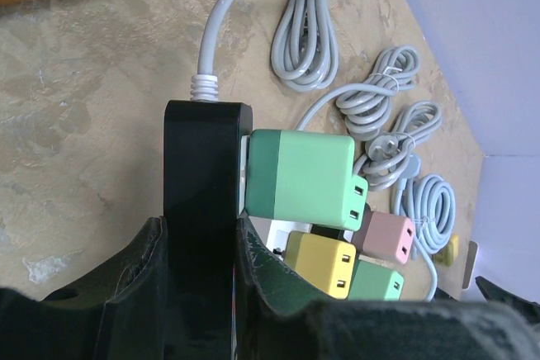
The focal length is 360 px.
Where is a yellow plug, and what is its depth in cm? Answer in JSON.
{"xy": [319, 257], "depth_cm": 25.4}
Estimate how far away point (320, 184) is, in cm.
15.4
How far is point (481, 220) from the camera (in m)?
0.767
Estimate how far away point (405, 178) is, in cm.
45.2
